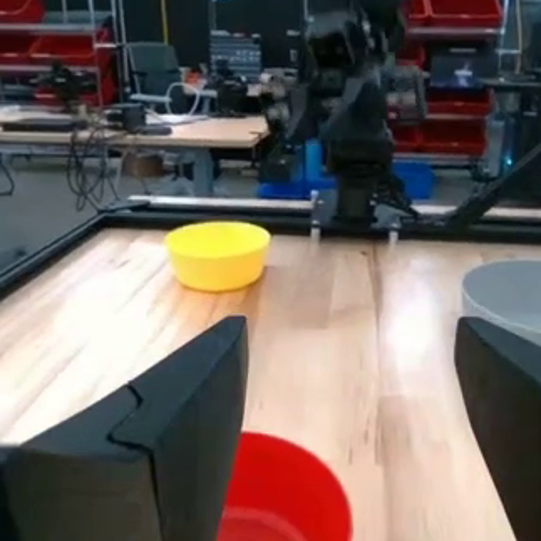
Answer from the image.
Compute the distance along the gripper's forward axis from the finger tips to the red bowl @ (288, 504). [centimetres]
14.1 cm
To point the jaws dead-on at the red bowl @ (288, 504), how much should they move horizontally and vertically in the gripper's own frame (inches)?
left 0.8 in / down 7.2 in
